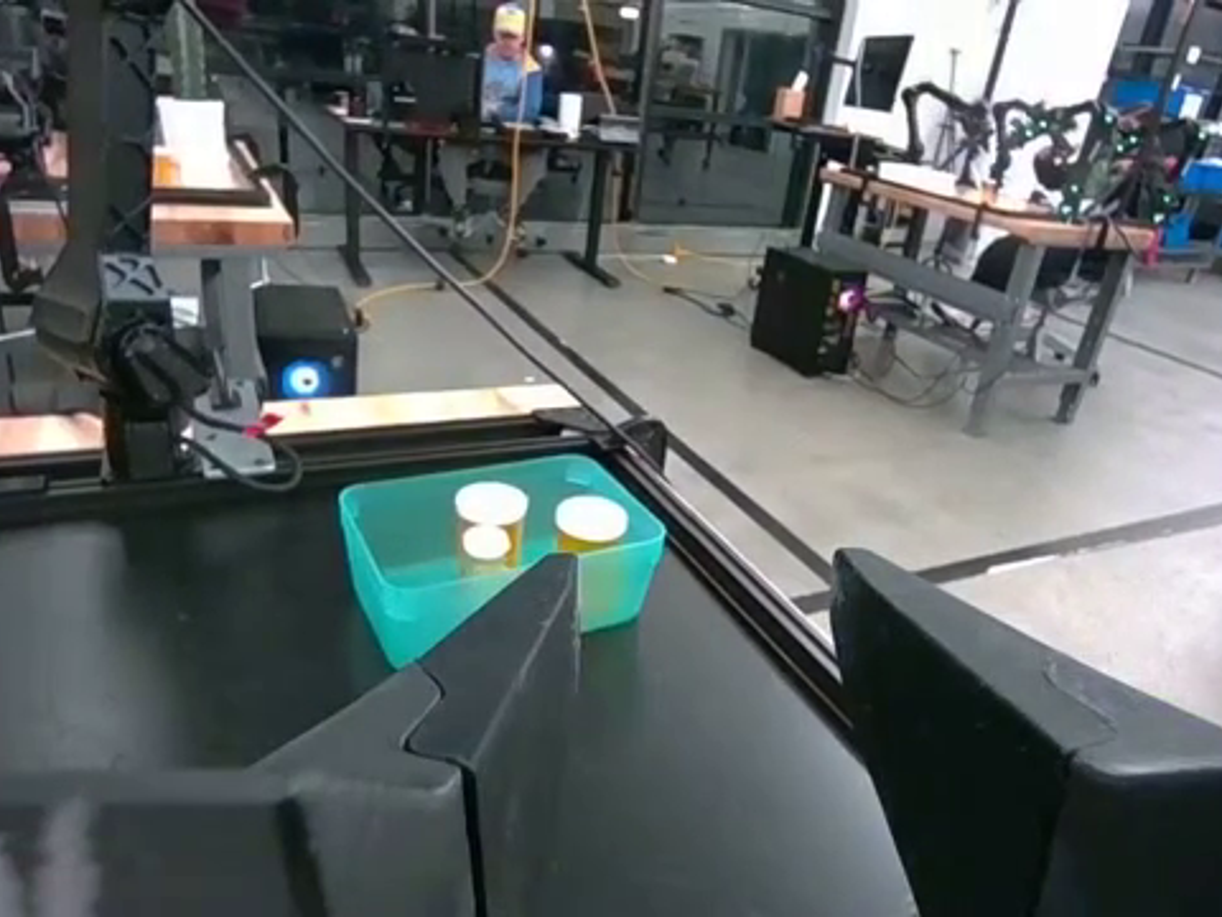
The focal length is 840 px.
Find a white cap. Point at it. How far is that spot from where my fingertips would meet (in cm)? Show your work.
Where the fingertips would meet: pixel (725, 593), depth ~ 10.9 cm
White cap: pixel (589, 518), depth ~ 53.7 cm
Ahead = object depth - fingertip depth = 53.7 - 10.9 = 42.8 cm
Right of the fingertips ~ -4.6 cm
Down from the fingertips ~ 2.4 cm
Straight-line distance = sqrt(ahead**2 + right**2 + down**2) = sqrt(42.8**2 + (-4.6)**2 + 2.4**2) = 43.1 cm
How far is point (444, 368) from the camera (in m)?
3.079
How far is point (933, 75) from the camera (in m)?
3.671
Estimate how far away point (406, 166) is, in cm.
402.3
